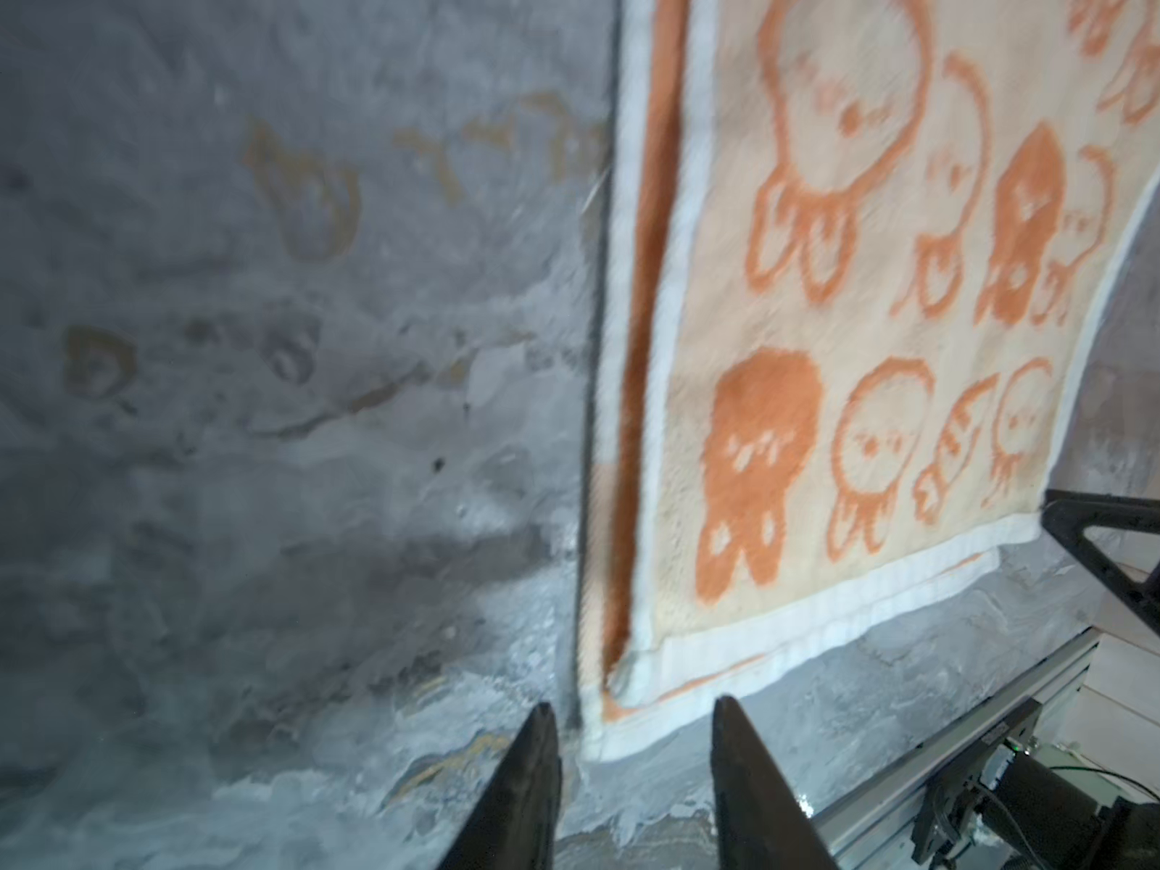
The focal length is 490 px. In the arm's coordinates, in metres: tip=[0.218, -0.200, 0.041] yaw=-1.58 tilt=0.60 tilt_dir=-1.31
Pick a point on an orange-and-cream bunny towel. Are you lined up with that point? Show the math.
Orange-and-cream bunny towel: pixel (887, 170)
Where the gripper would land if lowered vertically: (559, 635)
Gap right in the picture ≈ 0.093 m
Gap up in the picture ≈ 0.103 m
Picture right, in the arm's axes = (cos(yaw), sin(yaw)) = (cos(-1.58), sin(-1.58)) = (-0.009, -1.000)
Picture up, in the arm's axes = (-sin(yaw), cos(yaw)) = (1.000, -0.009)
Move = gap right * picture right + gap up * picture up = 0.093 * (-0.009, -1.000) + 0.103 * (1.000, -0.009) = (0.102, -0.094) m
Target = tip + move = (0.218, -0.200) + (0.102, -0.094) = (0.320, -0.294) m
Length of the move = sqrt(0.102^2 + (-0.094)^2) = 0.139 m
Lined up (within 0.02 m)? 0.139 >= 0.02, so no
